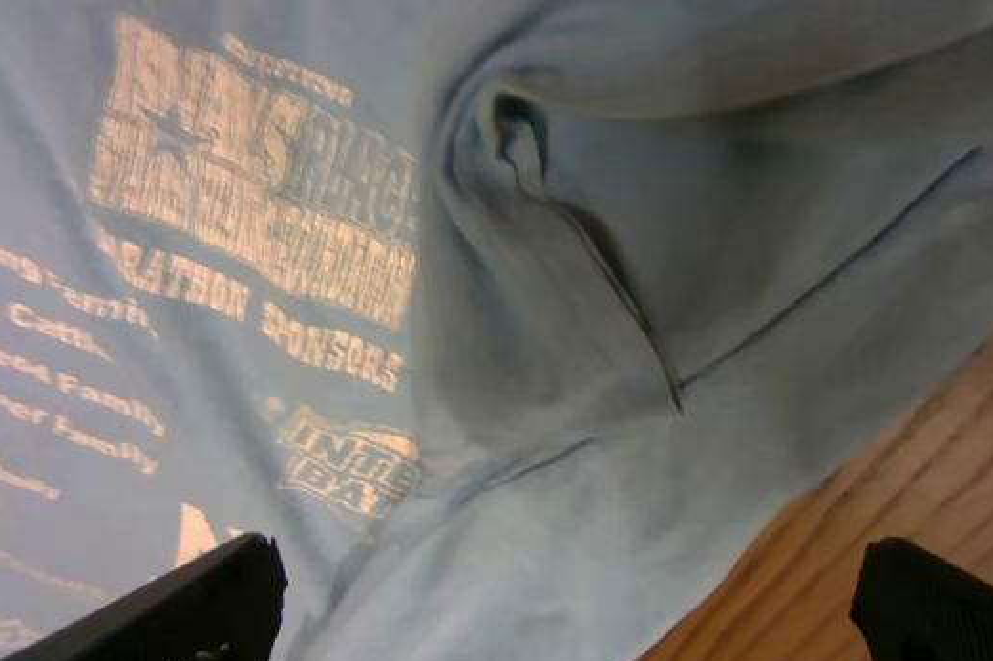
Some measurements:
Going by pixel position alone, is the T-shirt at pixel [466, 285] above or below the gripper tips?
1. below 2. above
2. above

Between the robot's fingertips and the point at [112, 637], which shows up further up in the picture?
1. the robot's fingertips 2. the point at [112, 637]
1. the robot's fingertips

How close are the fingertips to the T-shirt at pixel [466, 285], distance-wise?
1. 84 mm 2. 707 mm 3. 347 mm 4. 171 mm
1. 84 mm

